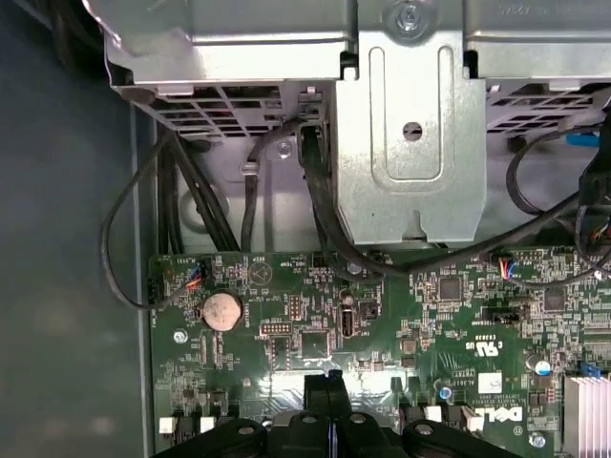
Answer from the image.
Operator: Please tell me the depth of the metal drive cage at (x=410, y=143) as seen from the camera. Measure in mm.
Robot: About 121 millimeters from the camera.
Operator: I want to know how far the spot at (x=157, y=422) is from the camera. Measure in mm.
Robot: Approximately 204 millimeters.
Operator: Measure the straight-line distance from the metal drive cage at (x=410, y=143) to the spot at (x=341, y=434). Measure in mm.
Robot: Just about 88 millimeters.
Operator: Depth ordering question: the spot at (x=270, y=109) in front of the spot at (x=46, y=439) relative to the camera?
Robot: no
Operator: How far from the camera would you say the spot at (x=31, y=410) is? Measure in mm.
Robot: Its depth is about 117 millimeters.
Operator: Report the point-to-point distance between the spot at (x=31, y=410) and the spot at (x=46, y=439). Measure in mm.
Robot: Roughly 14 millimeters.
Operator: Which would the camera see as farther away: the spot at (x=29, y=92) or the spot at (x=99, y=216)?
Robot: The spot at (x=99, y=216).
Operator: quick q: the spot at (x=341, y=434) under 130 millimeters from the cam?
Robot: yes
